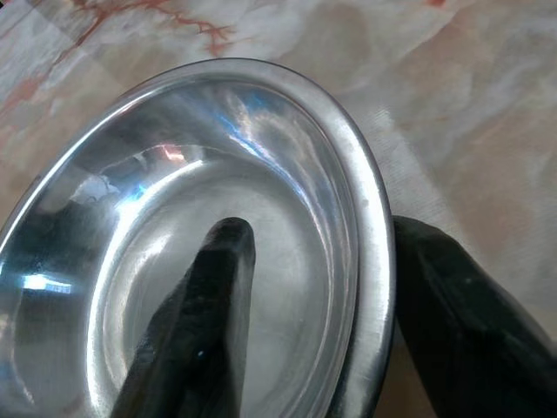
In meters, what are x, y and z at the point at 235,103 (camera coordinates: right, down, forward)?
(-0.016, -0.038, 0.132)

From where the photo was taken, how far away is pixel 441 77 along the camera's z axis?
0.430 ft

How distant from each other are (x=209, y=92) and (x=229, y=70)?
0.56 inches

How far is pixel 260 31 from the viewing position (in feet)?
0.649

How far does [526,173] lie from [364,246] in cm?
6.5

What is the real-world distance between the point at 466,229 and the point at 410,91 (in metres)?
0.060

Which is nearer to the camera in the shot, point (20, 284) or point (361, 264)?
point (361, 264)

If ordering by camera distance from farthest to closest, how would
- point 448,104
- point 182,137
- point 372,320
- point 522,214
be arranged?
point 182,137 > point 448,104 > point 522,214 > point 372,320

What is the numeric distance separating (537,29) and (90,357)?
8.48 inches

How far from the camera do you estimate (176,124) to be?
0.153m

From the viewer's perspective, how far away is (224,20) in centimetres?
22.3

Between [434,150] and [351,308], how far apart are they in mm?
72

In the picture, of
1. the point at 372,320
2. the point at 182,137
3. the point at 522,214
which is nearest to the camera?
the point at 372,320

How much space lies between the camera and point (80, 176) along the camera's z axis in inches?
6.52

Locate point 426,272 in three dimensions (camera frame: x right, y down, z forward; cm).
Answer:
(3.0, 1.4, 7.2)

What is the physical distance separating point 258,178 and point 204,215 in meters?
0.031

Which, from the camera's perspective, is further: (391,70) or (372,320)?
(391,70)

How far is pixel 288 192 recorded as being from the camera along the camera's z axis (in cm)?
13.4

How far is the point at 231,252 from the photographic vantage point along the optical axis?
7.9cm

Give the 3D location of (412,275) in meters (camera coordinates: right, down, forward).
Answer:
(0.030, 0.016, 0.078)

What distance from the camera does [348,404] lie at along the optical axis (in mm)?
63

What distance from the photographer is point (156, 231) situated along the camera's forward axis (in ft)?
0.542

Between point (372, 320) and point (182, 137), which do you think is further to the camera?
point (182, 137)
